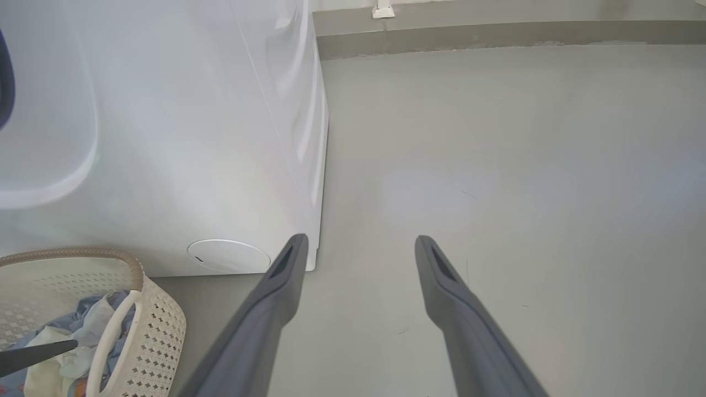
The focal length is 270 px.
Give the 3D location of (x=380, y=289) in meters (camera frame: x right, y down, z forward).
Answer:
(0.039, 0.130, 0.386)

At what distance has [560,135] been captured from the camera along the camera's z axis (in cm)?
54.5

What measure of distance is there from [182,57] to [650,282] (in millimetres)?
582

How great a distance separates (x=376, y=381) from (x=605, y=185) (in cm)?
49.8

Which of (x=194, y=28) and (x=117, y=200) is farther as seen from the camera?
(x=117, y=200)

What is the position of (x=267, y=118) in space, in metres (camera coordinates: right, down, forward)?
(-0.071, -0.066, 0.225)

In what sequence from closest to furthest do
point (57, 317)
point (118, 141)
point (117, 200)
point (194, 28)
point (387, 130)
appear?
1. point (194, 28)
2. point (118, 141)
3. point (117, 200)
4. point (57, 317)
5. point (387, 130)

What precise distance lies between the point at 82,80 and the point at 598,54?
1.108 metres

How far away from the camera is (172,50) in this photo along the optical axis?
0.489 feet

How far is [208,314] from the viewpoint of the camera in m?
0.386

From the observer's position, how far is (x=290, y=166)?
11.28 inches

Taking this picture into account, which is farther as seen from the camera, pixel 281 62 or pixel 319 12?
pixel 319 12

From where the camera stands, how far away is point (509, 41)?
2.617ft

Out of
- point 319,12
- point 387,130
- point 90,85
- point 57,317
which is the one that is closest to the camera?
point 90,85

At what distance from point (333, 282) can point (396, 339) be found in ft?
0.378

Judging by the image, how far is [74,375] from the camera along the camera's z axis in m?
0.284

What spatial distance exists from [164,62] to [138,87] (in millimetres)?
29

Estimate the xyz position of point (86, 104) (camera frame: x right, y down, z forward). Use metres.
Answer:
(-0.193, -0.068, 0.187)

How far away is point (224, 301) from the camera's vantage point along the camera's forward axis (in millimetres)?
397

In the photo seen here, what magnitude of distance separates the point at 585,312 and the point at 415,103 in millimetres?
516

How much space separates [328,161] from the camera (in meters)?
0.552

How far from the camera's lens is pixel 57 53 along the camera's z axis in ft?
0.525

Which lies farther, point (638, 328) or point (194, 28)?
point (638, 328)
